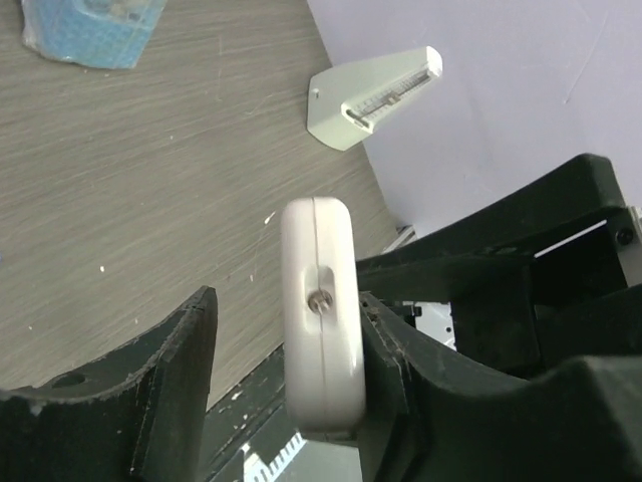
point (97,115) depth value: 43.2 cm
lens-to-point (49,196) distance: 38.5 cm
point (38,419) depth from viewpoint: 4.3 cm
